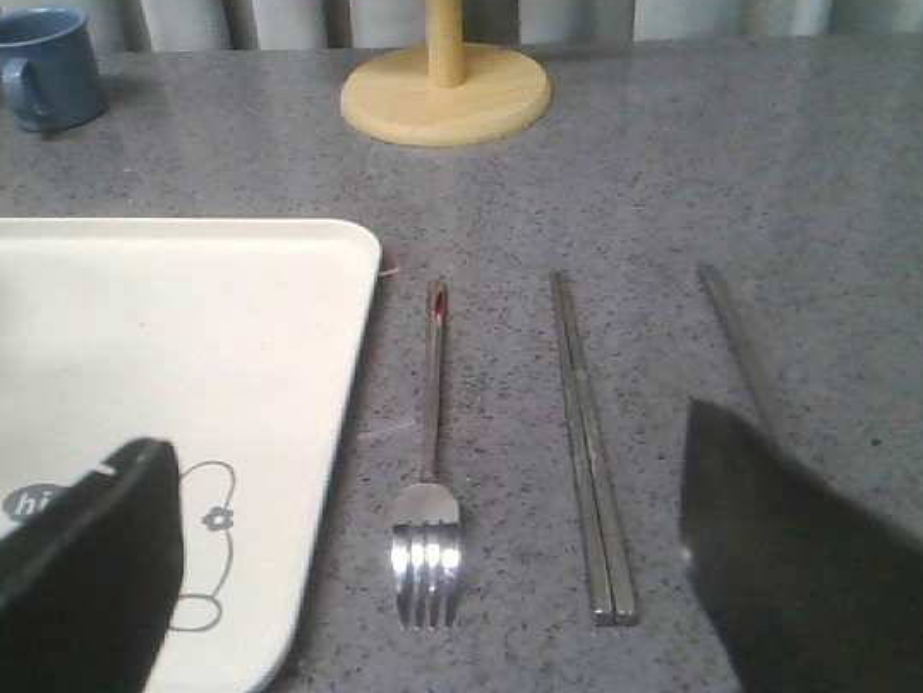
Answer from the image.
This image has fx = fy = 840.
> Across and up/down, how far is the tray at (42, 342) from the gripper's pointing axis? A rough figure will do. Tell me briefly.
The gripper should go 18 cm left and 11 cm down.
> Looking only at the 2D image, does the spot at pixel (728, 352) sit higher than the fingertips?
Yes.
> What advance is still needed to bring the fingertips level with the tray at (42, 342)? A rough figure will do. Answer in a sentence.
The tray lies ahead of the gripper tips, along the gripper axis, by 27 cm.
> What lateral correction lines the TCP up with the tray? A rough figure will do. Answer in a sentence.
The side-to-side move that centers the gripper on the tray is 18 cm left.
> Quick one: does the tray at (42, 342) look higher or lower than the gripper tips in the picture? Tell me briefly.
In the picture, the tray at (42, 342) appears higher than the gripper tips.
